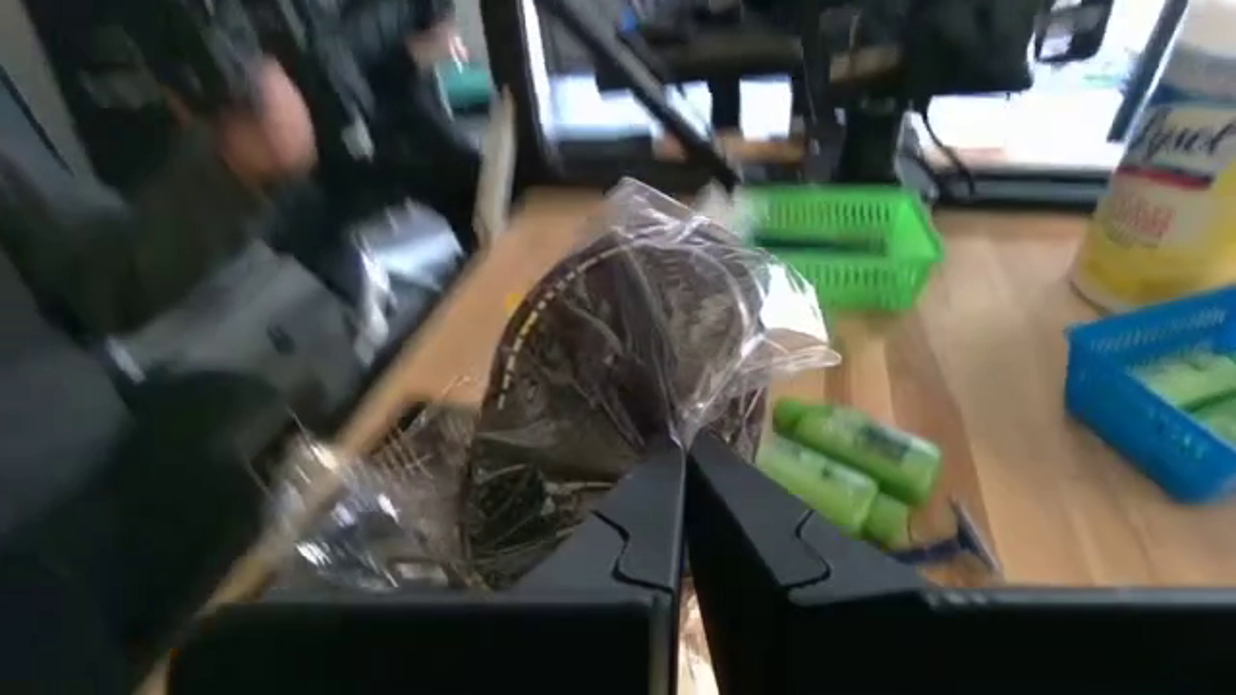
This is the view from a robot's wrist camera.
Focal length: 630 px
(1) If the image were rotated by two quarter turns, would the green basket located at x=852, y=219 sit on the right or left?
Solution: left
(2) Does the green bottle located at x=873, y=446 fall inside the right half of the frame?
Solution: yes
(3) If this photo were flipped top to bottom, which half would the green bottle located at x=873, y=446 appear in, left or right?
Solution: right
